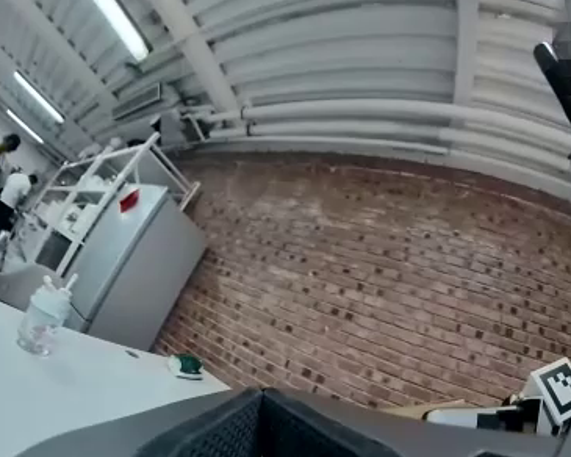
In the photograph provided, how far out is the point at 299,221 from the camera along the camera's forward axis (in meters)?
1.66

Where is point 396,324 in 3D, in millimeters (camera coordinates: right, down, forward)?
(579, 472, 1099)

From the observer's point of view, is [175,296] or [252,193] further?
[252,193]

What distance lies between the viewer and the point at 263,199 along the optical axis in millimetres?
1888

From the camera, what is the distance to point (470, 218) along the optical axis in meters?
1.32

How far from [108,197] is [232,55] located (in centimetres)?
160.7

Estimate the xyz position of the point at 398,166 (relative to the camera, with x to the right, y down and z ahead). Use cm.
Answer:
(83.2, -47.2, 171.1)

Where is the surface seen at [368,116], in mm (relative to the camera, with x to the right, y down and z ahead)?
(634, -862, 1754)

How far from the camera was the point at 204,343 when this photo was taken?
1.30 metres

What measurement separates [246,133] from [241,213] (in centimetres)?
76.8

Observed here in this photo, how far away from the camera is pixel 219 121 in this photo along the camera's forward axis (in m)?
2.11

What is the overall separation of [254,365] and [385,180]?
1496mm

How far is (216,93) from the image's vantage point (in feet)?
6.82

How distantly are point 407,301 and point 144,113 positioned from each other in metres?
3.27

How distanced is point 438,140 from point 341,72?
88.8cm

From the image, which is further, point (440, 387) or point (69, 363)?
point (440, 387)

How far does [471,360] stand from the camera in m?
0.89

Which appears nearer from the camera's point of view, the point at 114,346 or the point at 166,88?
the point at 114,346

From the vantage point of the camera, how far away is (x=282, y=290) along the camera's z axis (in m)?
1.39

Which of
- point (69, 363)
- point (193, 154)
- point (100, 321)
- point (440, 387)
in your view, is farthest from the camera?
point (193, 154)

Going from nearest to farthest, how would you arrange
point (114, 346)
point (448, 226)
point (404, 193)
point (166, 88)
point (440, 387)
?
point (114, 346) < point (440, 387) < point (448, 226) < point (404, 193) < point (166, 88)

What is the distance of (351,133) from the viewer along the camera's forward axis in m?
1.73

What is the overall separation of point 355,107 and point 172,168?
1.50 m
